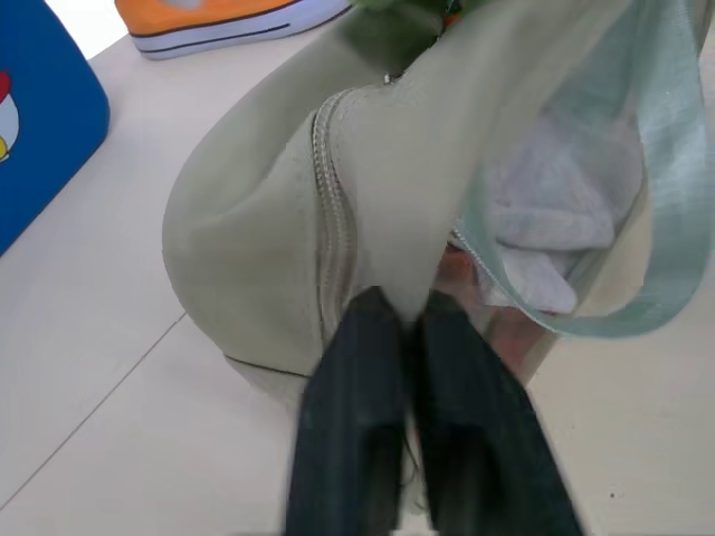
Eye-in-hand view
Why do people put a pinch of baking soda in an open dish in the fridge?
They do it to help absorb unpleasant smells.

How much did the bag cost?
Can't tell from the photo.

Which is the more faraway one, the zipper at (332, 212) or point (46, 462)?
point (46, 462)

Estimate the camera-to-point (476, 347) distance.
7.2 cm

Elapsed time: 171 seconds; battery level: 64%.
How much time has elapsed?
The elapsed time is 171 seconds.

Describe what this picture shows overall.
A pale green fabric bag lies open on a light-coloured surface, with some soft cloth-like things inside it. Dark gripper fingers reach in from the bottom, while a blue item and an orange and white item are partly visible near the upper left.

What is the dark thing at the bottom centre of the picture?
The gripper's fingers

